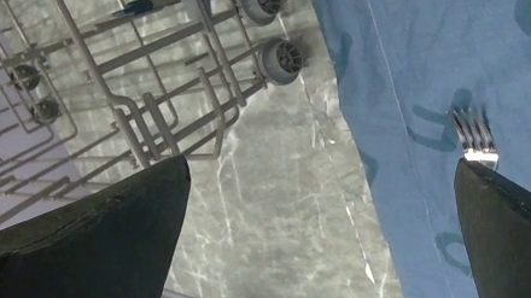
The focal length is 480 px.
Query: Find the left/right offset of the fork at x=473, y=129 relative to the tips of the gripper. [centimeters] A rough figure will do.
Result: Right by 9cm
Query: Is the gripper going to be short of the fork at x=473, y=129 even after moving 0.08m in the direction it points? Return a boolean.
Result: True
